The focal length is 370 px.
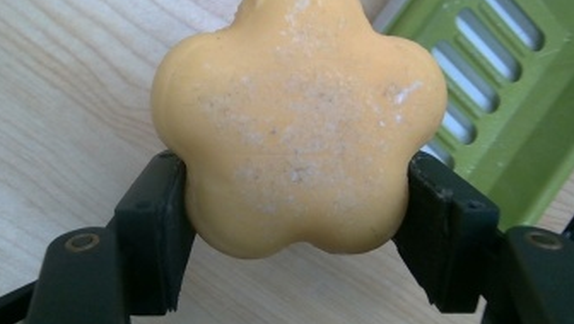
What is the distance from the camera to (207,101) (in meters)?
0.068

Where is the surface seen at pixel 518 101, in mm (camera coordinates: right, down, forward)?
(105, -28, 173)

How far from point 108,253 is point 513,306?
0.071 metres

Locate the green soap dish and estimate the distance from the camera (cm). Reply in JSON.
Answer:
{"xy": [557, 69], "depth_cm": 17.4}

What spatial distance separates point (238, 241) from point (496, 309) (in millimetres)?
50

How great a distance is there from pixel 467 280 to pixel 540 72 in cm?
14.3

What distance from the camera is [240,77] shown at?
69mm

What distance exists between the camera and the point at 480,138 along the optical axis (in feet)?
0.560

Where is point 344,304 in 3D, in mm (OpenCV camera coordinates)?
(26, 65, 170)

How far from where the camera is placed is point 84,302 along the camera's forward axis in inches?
2.07

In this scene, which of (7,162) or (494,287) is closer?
(494,287)

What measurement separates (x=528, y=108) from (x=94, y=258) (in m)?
0.185

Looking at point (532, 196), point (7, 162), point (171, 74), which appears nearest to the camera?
point (171, 74)

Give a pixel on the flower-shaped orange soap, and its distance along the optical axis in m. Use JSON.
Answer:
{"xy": [296, 115], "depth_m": 0.071}

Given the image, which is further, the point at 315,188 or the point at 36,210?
the point at 36,210

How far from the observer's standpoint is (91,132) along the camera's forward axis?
0.135 m

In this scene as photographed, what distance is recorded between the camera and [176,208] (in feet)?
0.246

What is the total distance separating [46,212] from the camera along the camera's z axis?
134 mm

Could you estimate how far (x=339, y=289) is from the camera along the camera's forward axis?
0.553 ft
